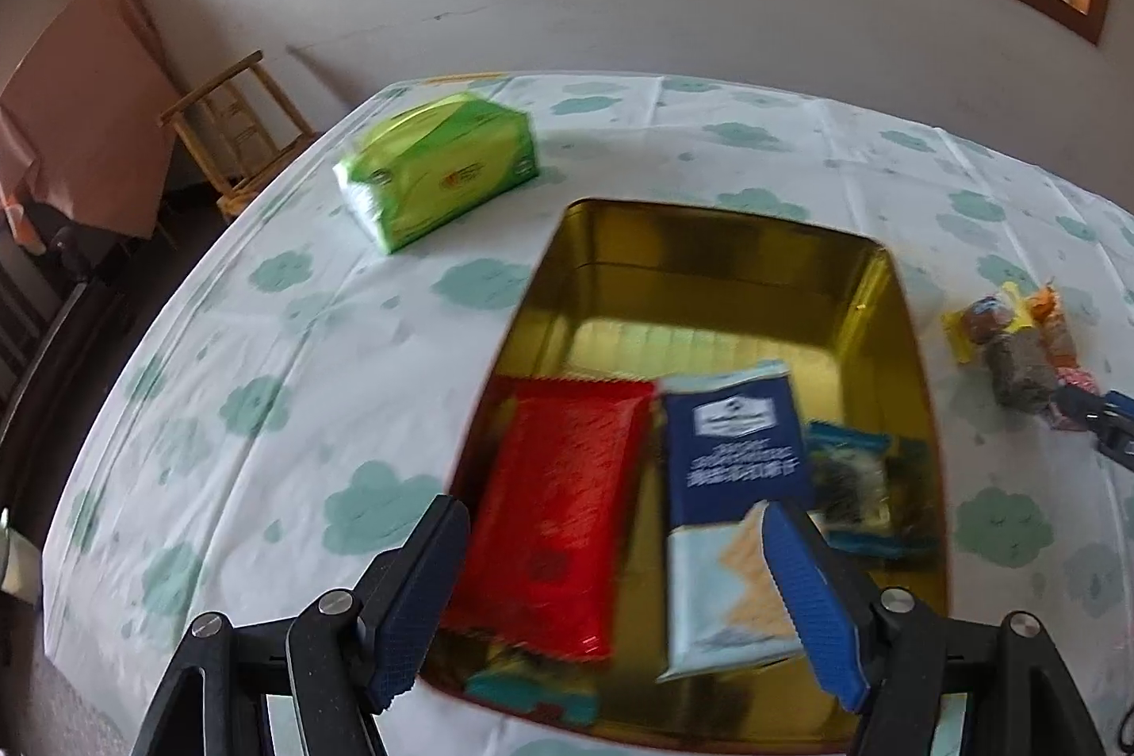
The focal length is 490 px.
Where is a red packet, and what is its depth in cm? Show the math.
Pixel: (567, 511)
Edge pixels: (480, 498), (627, 525)
Apparent span = √((627 − 480)² + (525 − 498)²) = 149 px
True span ≈ 5.4 cm
Distance = focal length × true span ÷ apparent span = 490 × 5.4 ÷ 149 = 17.8 cm
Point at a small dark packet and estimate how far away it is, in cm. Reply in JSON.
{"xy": [856, 487], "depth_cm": 17.9}
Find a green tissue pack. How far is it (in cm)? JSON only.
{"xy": [436, 174], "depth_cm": 29.2}
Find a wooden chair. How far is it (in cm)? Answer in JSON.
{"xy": [238, 130], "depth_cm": 101.1}
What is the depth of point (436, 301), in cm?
27.5
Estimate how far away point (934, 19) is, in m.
0.71
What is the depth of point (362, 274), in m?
0.29
